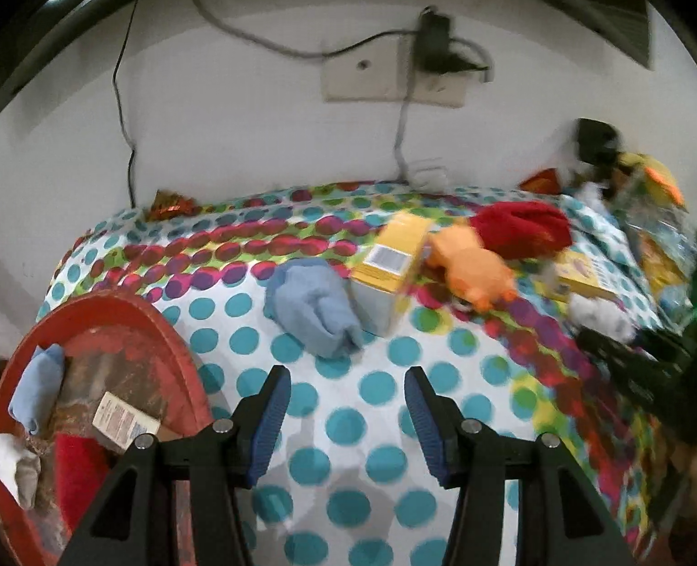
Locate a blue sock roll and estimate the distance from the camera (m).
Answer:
(314,310), 0.153 m

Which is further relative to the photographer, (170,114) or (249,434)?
(170,114)

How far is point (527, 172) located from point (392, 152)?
0.227 m

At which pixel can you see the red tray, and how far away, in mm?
(169, 328), 158 mm

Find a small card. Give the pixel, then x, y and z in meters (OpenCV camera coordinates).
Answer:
[123,418], at (-0.141, 0.083, 0.117)

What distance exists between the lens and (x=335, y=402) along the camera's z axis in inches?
6.48

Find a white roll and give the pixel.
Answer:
[9, 464]

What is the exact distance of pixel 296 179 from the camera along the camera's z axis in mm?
338

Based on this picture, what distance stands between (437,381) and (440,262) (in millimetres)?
98

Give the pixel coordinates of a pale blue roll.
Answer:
(37, 391)

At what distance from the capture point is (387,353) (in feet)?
0.620

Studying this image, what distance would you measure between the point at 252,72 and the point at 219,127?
0.078 meters

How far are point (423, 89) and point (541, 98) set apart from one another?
0.189 meters

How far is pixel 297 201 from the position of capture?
1.063ft

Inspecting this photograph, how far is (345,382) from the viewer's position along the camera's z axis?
174 millimetres

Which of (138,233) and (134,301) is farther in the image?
(138,233)

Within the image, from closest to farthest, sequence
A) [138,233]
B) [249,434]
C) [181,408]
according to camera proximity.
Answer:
[249,434] < [181,408] < [138,233]

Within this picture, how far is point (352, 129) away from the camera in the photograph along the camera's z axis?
0.299 m

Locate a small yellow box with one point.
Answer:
[391, 273]

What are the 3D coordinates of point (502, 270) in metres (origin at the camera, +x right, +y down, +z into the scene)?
(0.117, -0.011, 0.190)

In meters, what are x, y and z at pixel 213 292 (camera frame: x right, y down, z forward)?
(-0.119, 0.007, 0.228)

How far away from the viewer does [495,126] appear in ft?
0.981

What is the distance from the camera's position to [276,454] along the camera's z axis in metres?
0.140
